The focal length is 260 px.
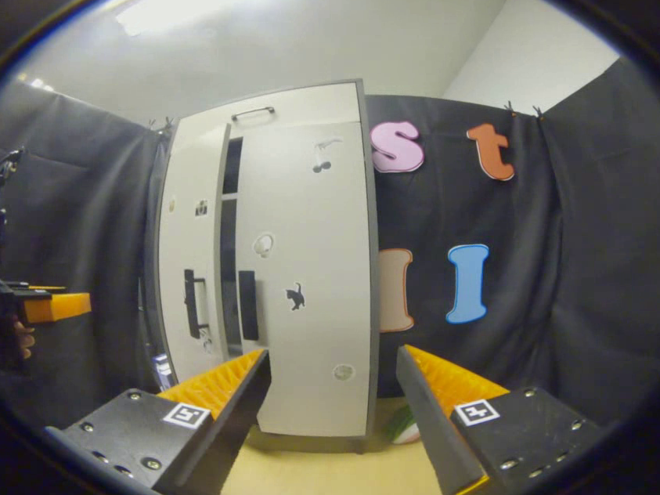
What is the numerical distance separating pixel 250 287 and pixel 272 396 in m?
0.302

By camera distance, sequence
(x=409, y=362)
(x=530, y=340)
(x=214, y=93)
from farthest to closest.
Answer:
(x=214, y=93), (x=530, y=340), (x=409, y=362)

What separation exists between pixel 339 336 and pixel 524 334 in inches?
34.46

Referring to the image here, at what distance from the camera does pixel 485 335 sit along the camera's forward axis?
30.99 inches

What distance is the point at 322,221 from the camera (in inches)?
18.87

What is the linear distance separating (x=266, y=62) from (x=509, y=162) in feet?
6.625

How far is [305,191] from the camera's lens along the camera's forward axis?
1.600 feet

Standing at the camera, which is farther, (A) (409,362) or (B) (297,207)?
(B) (297,207)

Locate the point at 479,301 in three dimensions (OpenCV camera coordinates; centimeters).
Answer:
(55.9, 23.1, 79.9)

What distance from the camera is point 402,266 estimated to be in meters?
0.821

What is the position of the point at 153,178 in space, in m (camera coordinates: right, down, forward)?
(-0.846, -0.375, 0.937)

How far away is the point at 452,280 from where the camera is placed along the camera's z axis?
811 millimetres

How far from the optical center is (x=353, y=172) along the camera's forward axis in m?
0.480

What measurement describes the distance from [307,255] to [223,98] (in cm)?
240.8

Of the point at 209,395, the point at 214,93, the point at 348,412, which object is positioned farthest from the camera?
the point at 214,93

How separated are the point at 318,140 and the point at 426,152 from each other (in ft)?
1.728

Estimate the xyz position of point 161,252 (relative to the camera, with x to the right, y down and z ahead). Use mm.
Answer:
(-417, 14, 520)

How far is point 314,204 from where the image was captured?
484 mm

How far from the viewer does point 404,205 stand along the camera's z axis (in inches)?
32.49

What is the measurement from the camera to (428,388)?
0.306 ft

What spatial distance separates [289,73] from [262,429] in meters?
2.621

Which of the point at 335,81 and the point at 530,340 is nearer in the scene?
the point at 335,81

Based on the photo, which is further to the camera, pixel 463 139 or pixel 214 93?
pixel 214 93
